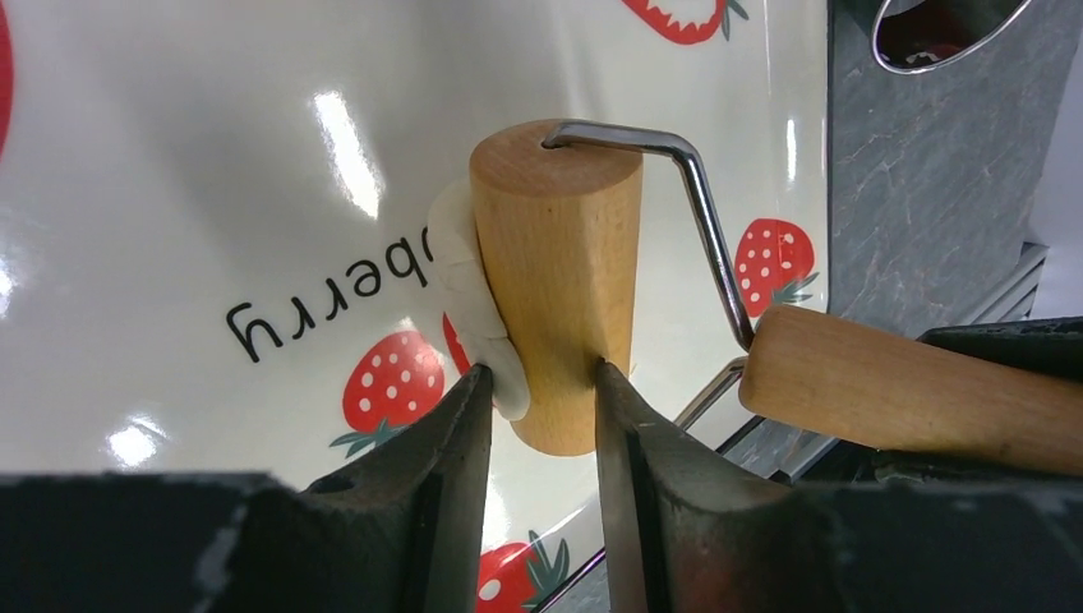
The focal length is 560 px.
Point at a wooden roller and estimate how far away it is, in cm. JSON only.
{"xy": [558, 197], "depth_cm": 11.4}
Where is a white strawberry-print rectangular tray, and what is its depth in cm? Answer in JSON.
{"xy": [242, 134], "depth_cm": 12.6}
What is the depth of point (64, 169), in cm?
11.1
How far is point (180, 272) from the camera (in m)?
0.128
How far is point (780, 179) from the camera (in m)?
0.244
